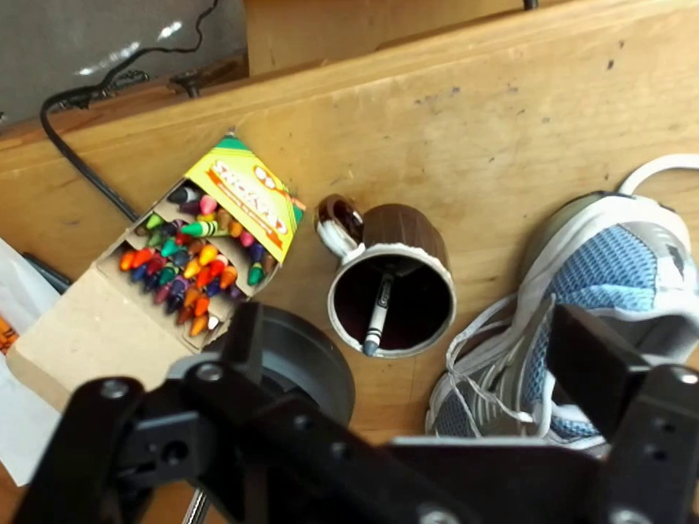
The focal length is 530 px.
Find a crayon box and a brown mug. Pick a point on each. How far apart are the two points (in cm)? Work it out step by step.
Crayon box: at (252, 189), depth ≈ 33.2 cm
Brown mug: at (405, 225), depth ≈ 31.9 cm
Gap in the image plane ≈ 9.5 cm
Depth gap = 33.2 - 31.9 = 1.3 cm
Straight-line distance = √(gap in the image plane² + depth gap²) = √(9.5² + 1.3²) = 9.6 cm
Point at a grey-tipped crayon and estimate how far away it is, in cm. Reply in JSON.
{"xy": [379, 309], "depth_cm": 32.0}
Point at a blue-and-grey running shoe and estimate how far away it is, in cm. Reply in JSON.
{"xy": [604, 262], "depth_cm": 29.2}
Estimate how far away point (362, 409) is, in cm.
46.0
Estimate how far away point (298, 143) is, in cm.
35.9
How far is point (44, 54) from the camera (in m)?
1.156
